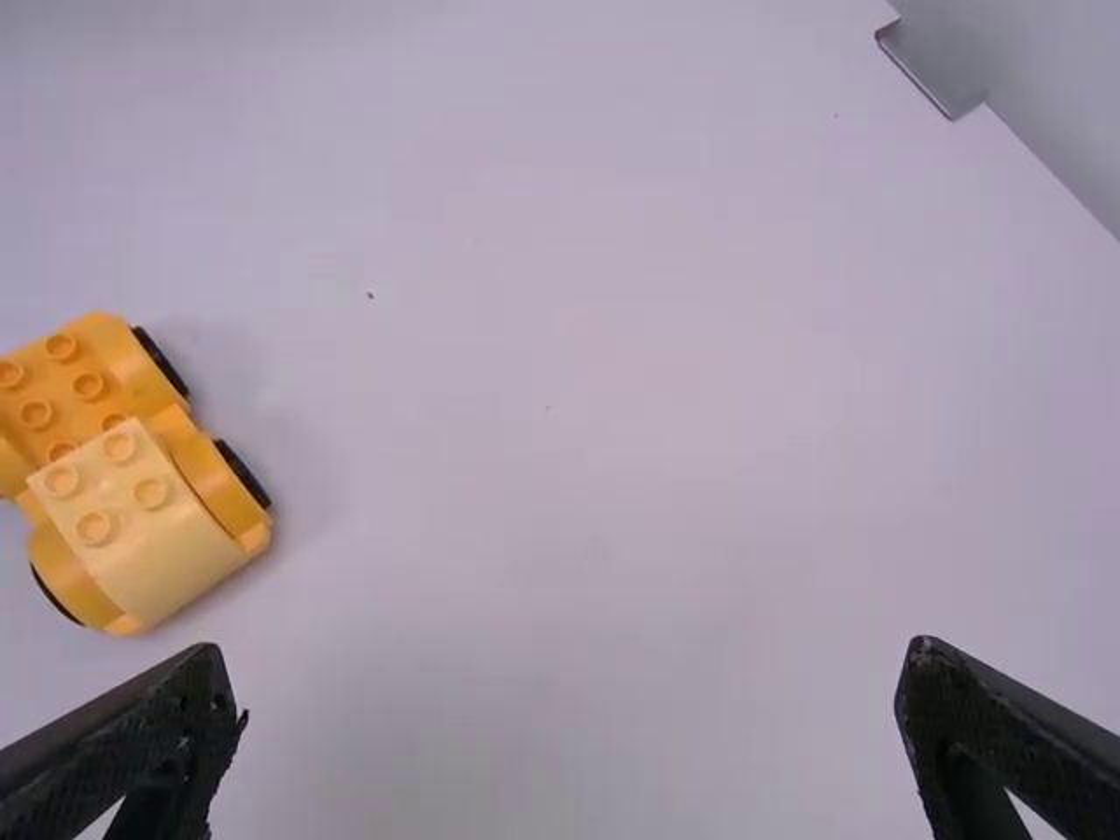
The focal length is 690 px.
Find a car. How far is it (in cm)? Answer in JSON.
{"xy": [105, 429], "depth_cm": 20.6}
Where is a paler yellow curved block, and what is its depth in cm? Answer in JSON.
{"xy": [149, 527], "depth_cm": 18.6}
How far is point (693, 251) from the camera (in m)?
0.297
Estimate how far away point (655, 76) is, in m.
0.325
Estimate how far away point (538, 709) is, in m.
0.226
